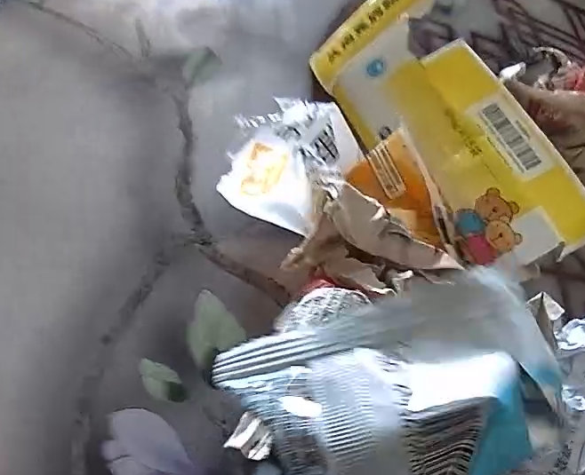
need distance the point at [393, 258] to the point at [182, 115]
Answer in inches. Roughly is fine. Approximately 5 inches.
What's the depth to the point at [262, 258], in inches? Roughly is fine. Approximately 8 inches.
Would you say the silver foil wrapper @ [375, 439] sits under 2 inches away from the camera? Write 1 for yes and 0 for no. 0
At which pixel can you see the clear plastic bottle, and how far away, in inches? No clear plastic bottle in this image.
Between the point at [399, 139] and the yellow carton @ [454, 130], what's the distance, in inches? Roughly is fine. Approximately 1 inch.
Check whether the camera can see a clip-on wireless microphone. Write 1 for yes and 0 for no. 0
